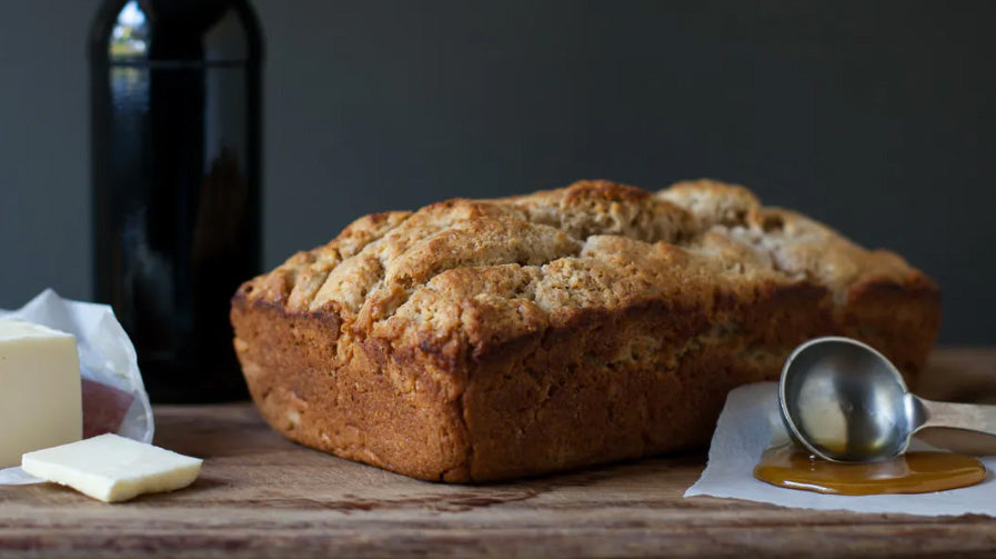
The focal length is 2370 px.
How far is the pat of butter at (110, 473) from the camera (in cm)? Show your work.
Opposite edges: (21, 467), (201, 459)
True size ≈ 5.8 cm
Size in the image = √((201 − 21)² + (467 − 459)²) = 180 px
Distance from the camera = focal length × true size ÷ size in the image = 2370 × 5.8 ÷ 180 = 76.4 cm
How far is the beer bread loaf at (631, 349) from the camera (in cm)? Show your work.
Opposite edges: (248, 394), (929, 278)
True size ≈ 23.8 cm
Size in the image = √((929 − 248)² + (394 − 278)²) = 691 px
Distance from the camera = focal length × true size ÷ size in the image = 2370 × 23.8 ÷ 691 = 81.6 cm
